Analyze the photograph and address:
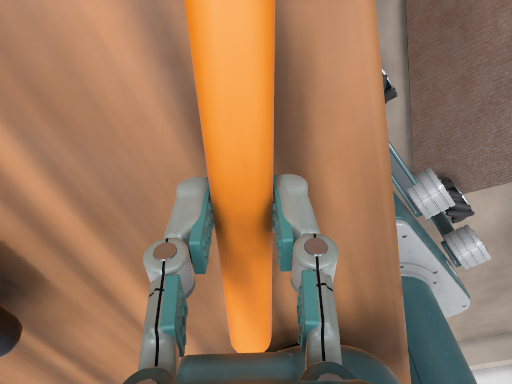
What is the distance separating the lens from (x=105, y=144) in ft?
0.49

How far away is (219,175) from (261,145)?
0.02 m

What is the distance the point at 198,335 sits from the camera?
0.25 meters

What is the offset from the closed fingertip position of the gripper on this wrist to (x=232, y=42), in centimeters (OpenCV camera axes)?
(-0.1, -4.2, -4.1)

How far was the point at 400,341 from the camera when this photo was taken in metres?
0.27

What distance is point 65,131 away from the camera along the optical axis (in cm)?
14.4

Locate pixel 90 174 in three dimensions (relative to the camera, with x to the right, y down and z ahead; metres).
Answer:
(-0.079, -0.008, 0.158)

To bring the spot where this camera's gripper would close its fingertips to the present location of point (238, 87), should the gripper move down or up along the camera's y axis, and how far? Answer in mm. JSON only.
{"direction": "up", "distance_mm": 34}

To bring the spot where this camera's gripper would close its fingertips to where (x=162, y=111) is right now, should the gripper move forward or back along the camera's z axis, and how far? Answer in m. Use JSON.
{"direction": "forward", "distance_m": 0.019}

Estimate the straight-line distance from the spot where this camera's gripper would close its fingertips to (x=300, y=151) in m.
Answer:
0.05

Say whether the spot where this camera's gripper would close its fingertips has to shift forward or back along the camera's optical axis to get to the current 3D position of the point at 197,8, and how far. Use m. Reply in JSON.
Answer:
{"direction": "back", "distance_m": 0.045}

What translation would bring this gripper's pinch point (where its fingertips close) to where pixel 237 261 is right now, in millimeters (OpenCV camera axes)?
(-2, 20, 7)

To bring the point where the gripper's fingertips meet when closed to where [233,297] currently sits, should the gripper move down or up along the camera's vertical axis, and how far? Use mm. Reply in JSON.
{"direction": "down", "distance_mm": 38}

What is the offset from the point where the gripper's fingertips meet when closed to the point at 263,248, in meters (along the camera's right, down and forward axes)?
(0.008, 0.014, 0.004)

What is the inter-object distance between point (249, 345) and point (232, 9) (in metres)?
0.15

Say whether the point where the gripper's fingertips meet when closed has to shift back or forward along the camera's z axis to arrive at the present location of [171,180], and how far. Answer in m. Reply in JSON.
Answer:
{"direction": "forward", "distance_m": 0.041}

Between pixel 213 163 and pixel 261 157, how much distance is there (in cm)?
1.5

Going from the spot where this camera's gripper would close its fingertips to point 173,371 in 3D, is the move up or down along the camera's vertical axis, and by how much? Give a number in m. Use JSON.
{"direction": "down", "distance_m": 0.033}

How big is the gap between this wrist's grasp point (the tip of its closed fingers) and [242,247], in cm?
1.4

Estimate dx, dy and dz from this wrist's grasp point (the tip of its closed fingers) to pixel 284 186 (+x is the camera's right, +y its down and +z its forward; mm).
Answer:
(15, -9, -4)
